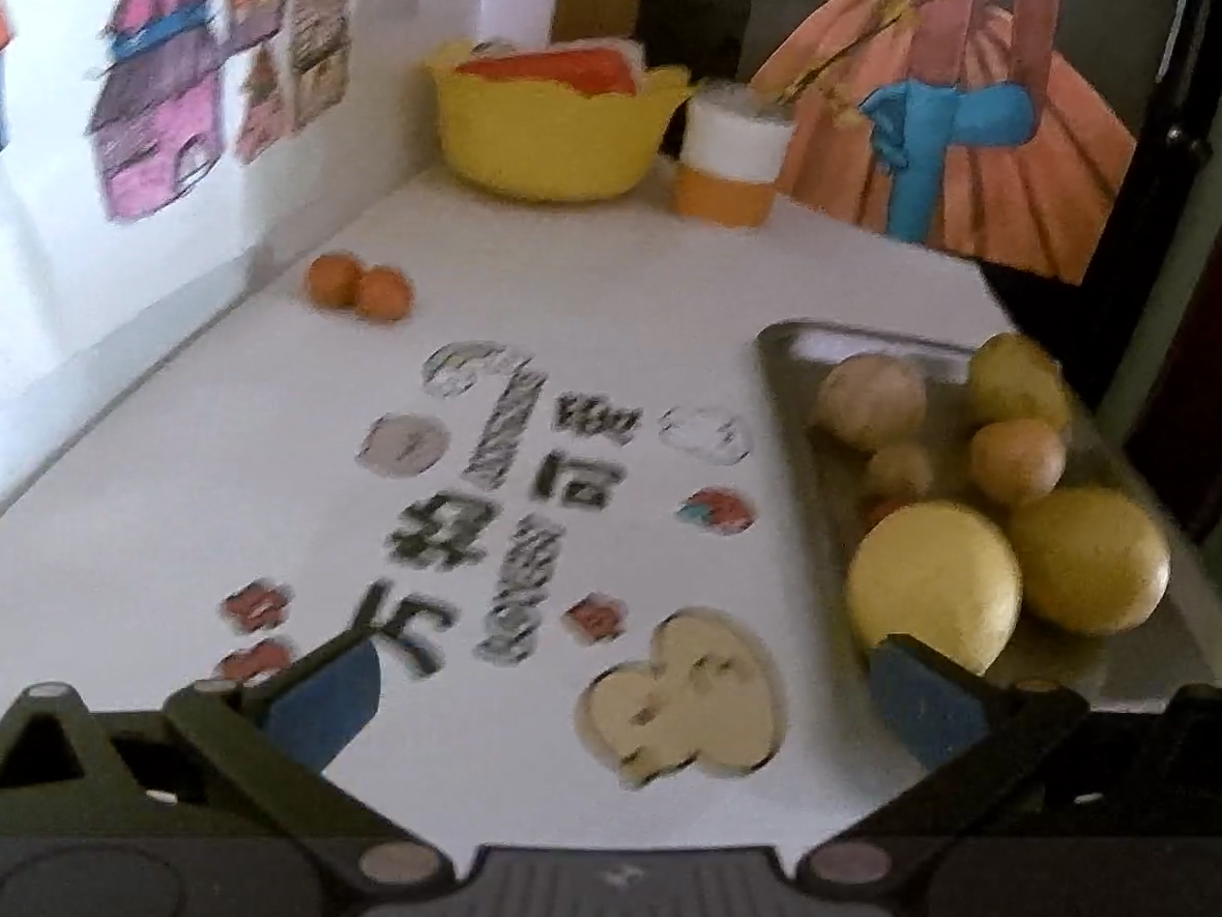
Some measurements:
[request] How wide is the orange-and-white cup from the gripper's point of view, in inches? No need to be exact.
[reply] Roughly 3 in.
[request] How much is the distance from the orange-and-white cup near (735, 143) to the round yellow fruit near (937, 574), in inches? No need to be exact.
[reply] Approximately 16 in.
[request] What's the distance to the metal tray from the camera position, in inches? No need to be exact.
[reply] The camera is 10 in from the metal tray.
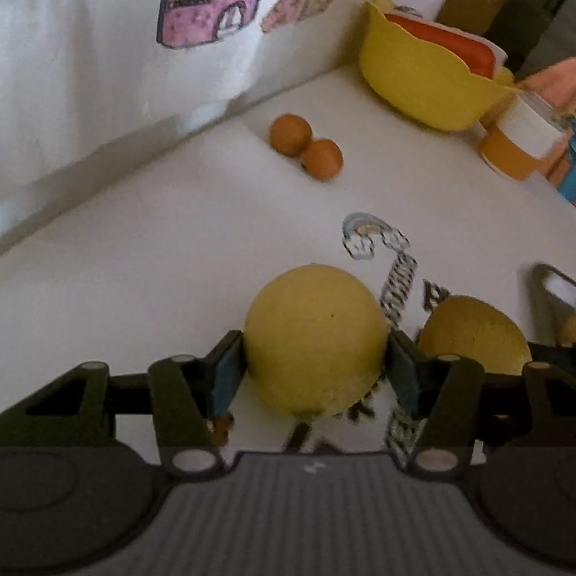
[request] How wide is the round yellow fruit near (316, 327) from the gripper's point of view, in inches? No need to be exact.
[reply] Roughly 2 in.
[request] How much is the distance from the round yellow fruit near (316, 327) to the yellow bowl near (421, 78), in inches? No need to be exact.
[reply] Approximately 14 in.
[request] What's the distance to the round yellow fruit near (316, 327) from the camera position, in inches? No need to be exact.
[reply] The camera is 5 in from the round yellow fruit near (316, 327).
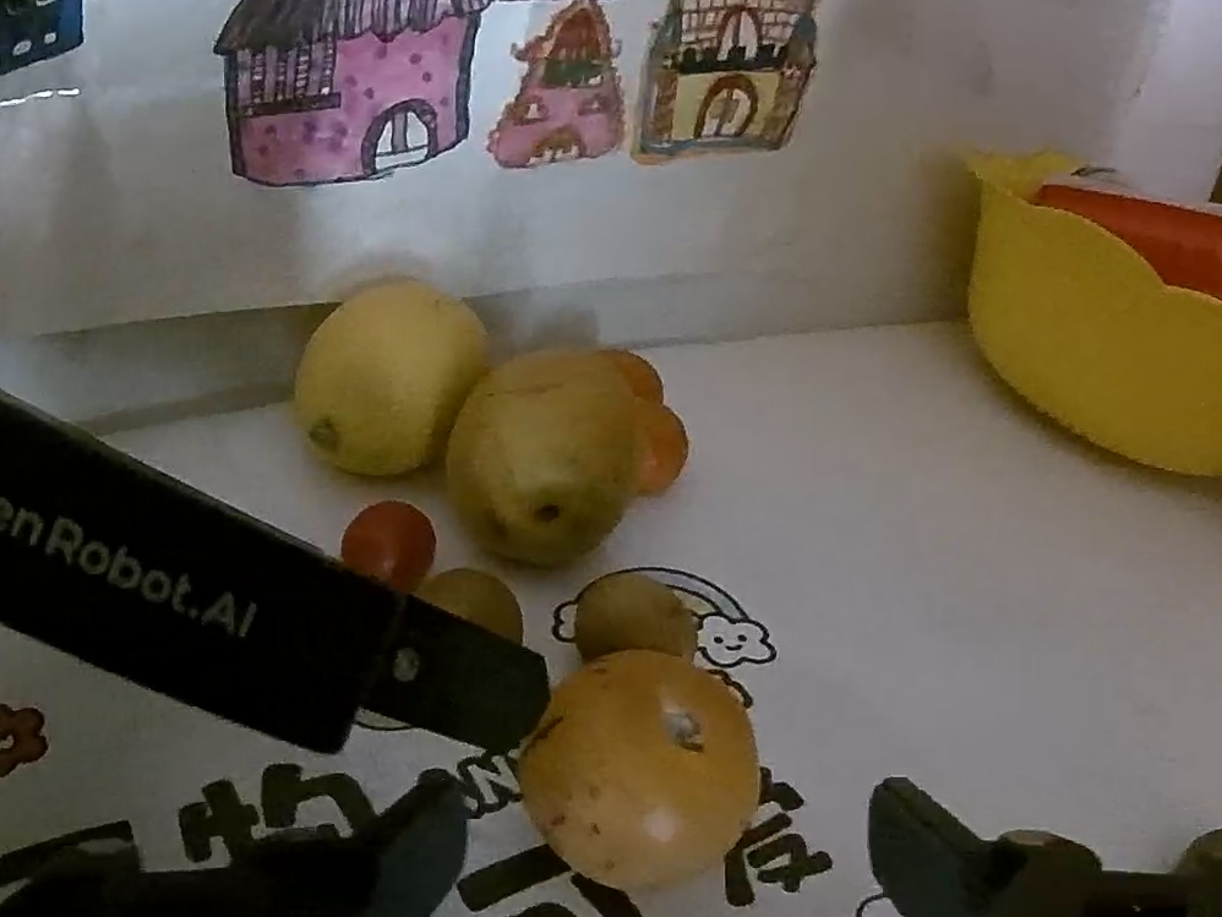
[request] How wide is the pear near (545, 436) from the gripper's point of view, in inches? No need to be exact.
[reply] Roughly 2 in.
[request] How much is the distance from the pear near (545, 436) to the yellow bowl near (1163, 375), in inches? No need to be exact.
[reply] Approximately 10 in.
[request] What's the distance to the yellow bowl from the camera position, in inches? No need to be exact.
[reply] The camera is 13 in from the yellow bowl.
